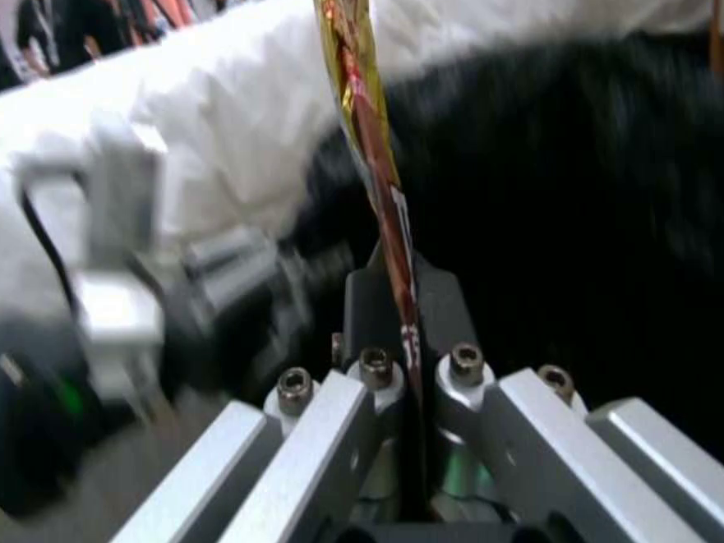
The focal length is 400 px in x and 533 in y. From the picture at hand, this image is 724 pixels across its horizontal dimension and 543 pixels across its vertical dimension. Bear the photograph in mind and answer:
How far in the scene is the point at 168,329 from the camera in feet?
0.59

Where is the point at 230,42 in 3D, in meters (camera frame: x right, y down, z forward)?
(-0.171, -0.223, 0.513)

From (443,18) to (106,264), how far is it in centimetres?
57.6

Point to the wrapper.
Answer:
(368, 131)

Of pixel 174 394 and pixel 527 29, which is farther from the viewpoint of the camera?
pixel 527 29

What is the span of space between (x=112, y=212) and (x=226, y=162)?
0.37m

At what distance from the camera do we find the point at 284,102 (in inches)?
21.31

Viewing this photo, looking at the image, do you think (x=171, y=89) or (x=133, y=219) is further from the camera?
(x=171, y=89)

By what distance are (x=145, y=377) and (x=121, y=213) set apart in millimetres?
58

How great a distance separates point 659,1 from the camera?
80.1 centimetres

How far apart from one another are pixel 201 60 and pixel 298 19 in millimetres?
136

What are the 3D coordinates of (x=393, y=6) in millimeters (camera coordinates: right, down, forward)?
(46, -297, 590)

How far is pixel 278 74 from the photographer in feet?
1.75

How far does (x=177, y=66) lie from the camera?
19.52 inches

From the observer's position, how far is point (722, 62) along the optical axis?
0.81 meters

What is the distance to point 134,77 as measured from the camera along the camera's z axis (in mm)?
490

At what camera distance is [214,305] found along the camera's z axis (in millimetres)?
179
